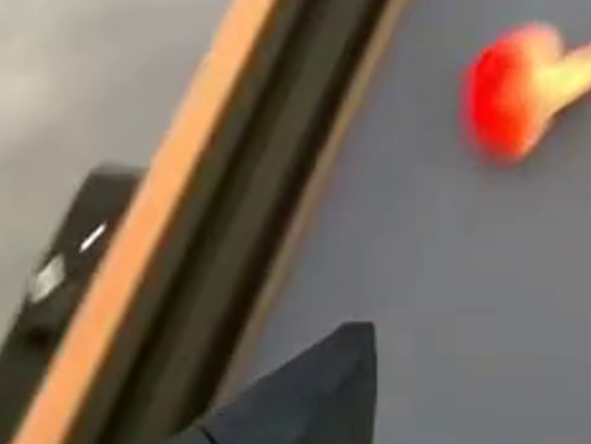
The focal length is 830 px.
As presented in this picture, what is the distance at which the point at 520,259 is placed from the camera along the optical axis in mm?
181

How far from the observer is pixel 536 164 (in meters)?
0.185

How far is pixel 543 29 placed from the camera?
0.631 feet

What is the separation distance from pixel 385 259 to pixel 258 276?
1.12 inches

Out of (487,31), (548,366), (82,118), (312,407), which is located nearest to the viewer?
(312,407)

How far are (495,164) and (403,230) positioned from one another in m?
0.026

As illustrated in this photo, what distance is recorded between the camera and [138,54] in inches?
45.26

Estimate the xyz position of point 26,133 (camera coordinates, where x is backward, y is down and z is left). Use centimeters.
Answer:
(-115.2, -11.4, 33.7)

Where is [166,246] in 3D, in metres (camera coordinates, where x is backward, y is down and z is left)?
(-0.182, 0.005, 0.026)

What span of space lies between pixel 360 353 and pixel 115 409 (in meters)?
0.098

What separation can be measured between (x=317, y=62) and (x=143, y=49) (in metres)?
1.001

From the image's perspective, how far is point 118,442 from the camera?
17.7 cm

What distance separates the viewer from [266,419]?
0.251ft

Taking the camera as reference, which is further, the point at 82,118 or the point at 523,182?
the point at 82,118

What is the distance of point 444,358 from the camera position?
0.588 ft

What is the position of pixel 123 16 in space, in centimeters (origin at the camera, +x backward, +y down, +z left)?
(-116.8, -27.5, 22.3)

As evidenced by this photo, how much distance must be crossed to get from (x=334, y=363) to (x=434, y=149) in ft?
0.362

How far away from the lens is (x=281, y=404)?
0.261ft

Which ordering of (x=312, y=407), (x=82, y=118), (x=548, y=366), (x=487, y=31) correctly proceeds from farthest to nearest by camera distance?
(x=82, y=118) → (x=487, y=31) → (x=548, y=366) → (x=312, y=407)

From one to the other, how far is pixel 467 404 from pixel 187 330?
6.1 centimetres

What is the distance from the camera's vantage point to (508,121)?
0.175 metres

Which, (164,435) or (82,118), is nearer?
(164,435)

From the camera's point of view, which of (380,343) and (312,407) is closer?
(312,407)
